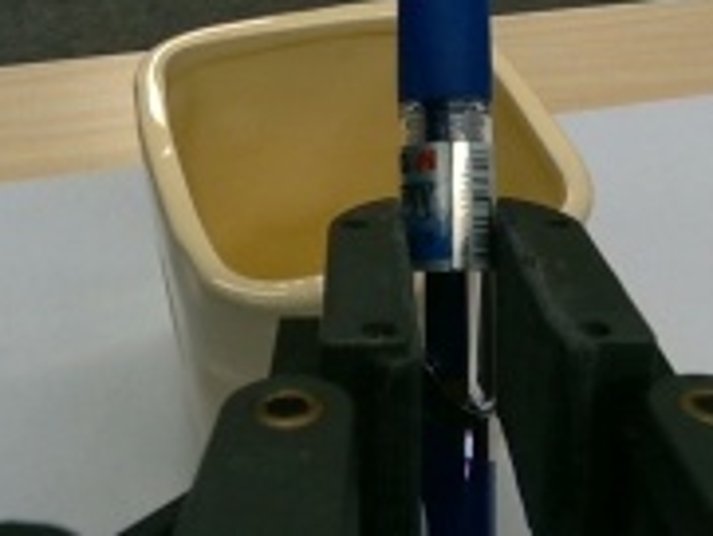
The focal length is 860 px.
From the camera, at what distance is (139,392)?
26.3cm

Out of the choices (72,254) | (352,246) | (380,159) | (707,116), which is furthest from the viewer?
(707,116)

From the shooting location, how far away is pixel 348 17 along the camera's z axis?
0.669 ft

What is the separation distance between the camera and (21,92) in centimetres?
37.8

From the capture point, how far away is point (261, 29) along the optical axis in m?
0.198

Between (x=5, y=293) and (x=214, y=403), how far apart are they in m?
0.133

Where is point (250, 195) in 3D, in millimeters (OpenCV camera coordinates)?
(-28, -20, 229)

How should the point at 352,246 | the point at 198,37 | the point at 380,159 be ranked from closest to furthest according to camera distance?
the point at 352,246, the point at 198,37, the point at 380,159

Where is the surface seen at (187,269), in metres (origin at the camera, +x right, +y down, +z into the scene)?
(-0.031, 0.000, 0.156)

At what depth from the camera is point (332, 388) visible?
74mm

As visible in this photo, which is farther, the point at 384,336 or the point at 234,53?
the point at 234,53

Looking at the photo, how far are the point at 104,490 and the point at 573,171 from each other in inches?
6.18

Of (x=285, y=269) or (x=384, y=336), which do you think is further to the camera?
(x=285, y=269)

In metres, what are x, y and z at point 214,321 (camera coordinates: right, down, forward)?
(-0.026, 0.009, 0.158)

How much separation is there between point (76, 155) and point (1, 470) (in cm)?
15.1

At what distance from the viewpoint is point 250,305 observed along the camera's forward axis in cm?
15.0

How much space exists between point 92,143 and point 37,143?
0.023 metres

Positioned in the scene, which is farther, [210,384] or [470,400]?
[210,384]

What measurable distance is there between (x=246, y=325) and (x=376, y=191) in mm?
96

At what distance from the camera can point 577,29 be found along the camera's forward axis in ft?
1.405

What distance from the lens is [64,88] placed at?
0.380 m

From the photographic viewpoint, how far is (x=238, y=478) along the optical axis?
64 mm

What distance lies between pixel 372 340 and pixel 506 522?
18.4 cm
